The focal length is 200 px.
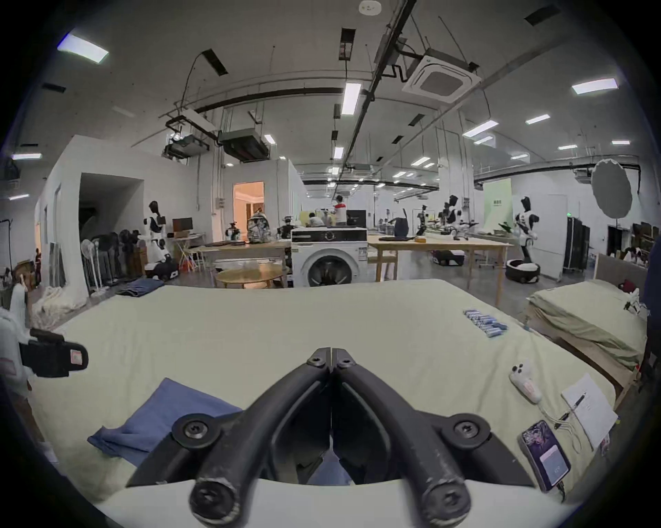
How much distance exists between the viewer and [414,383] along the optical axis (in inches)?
13.81

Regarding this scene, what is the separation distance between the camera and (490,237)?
3.344 metres

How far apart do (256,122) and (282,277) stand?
7392 millimetres

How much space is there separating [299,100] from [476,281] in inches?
279.55

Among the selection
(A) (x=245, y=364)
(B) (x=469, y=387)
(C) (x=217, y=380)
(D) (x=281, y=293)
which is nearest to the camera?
(B) (x=469, y=387)

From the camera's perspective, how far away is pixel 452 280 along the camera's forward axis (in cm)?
289.5

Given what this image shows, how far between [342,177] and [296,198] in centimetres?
245.0

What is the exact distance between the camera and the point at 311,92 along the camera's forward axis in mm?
2977

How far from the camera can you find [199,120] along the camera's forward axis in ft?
9.294

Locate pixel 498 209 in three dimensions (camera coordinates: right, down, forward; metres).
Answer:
(4.046, -1.306, 3.443)

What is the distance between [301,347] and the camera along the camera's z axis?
1.671 feet

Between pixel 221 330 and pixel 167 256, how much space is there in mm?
3652

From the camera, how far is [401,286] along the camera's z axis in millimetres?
981

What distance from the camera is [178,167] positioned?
4211 mm

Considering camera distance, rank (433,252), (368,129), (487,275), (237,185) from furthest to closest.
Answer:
(368,129), (237,185), (433,252), (487,275)

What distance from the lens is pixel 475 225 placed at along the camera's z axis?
3891mm

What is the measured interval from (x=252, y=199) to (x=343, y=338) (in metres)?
6.834

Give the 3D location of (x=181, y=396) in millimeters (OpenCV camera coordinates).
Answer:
(-321, 287, 277)

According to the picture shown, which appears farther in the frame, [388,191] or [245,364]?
[388,191]

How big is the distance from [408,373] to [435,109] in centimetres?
808.6

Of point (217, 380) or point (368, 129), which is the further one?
point (368, 129)

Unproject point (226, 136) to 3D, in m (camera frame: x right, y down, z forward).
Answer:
(-2.855, -3.487, 4.132)

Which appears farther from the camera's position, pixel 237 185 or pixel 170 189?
pixel 237 185
